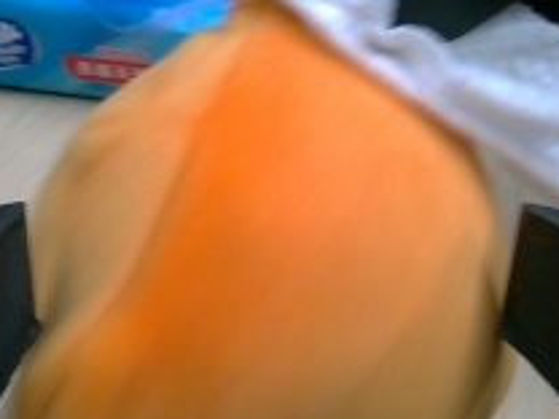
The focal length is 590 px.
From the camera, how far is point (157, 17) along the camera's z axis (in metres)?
0.27

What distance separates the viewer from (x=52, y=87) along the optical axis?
0.30 m

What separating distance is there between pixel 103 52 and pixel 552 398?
9.48 inches

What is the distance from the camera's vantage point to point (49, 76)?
0.958 ft

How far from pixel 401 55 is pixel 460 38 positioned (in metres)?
0.02

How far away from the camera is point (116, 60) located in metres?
0.28

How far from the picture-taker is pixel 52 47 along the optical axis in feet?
0.92

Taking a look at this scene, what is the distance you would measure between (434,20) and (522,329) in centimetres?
5.7

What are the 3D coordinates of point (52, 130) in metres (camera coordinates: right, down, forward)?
(-0.116, -0.040, 0.287)

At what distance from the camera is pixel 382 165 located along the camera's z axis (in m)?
0.10

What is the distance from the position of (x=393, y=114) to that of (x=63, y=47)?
22.7 centimetres

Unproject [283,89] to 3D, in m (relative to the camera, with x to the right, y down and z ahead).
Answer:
(0.000, -0.021, 0.101)

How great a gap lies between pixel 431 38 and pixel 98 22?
20.9 cm

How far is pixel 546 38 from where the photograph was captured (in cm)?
12.0

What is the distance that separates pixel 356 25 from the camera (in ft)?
0.35

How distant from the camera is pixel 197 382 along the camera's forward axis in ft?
0.26

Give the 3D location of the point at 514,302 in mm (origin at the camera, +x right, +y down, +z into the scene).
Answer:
(36, 14, 94)
